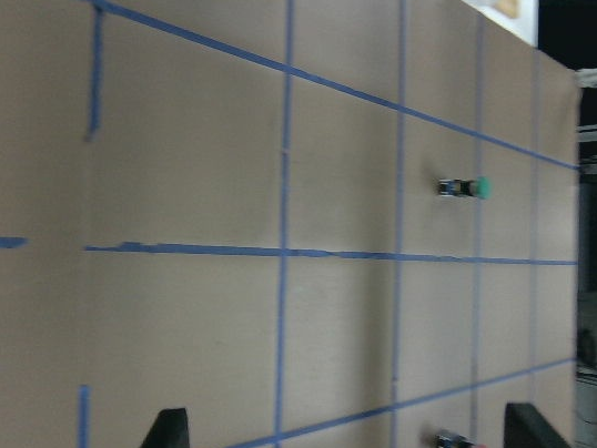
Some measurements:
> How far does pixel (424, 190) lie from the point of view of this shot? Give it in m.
It's roughly 0.868 m from the lens.
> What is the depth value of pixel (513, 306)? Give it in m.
The camera is 1.074 m from pixel (513, 306).
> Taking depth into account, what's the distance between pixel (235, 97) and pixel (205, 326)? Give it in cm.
That's roughly 27.4 cm.
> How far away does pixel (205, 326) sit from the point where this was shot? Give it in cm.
I'd say 59.7 cm.
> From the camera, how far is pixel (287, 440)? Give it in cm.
About 68.2 cm.
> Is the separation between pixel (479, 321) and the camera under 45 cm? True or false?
False.
